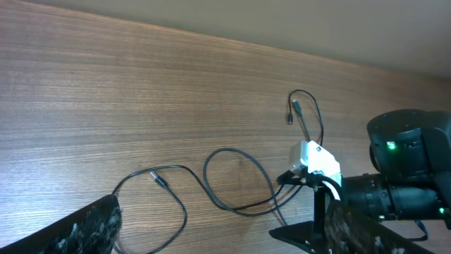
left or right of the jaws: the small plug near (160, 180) My answer: left.
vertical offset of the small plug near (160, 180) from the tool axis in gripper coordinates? Go 151 mm down.
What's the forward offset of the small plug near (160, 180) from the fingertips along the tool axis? Approximately 202 mm.
